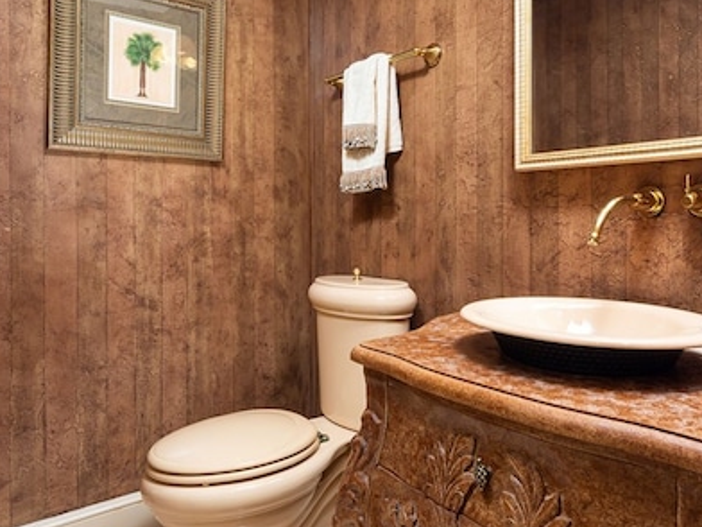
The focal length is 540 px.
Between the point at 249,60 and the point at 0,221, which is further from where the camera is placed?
the point at 249,60

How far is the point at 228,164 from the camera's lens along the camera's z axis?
1998mm

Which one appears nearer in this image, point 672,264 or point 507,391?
point 507,391

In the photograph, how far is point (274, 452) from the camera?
4.59ft

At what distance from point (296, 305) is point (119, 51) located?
1.07m

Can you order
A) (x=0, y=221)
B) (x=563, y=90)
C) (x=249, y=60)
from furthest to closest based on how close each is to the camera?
(x=249, y=60)
(x=0, y=221)
(x=563, y=90)

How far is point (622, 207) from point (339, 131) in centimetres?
112

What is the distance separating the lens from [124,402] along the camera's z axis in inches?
70.7

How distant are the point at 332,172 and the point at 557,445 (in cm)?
153

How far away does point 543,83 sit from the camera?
1362 millimetres

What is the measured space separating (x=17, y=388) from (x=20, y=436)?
0.15 meters

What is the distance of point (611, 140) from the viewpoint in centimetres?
122

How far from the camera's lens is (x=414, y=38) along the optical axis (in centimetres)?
172

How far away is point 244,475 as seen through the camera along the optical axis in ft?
4.33

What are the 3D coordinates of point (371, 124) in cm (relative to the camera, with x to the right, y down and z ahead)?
(7, -45, 175)

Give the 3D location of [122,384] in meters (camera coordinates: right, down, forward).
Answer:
(-0.75, 0.40, 1.79)

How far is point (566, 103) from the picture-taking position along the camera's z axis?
4.32 feet

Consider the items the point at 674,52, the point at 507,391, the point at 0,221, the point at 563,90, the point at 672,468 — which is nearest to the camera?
the point at 672,468

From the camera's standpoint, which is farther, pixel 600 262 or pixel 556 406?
pixel 600 262

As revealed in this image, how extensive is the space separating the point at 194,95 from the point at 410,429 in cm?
145

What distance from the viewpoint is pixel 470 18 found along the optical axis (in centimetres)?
155

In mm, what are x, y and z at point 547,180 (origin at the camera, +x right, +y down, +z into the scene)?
(503, -212, 1372)

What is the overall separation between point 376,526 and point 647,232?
2.81 feet
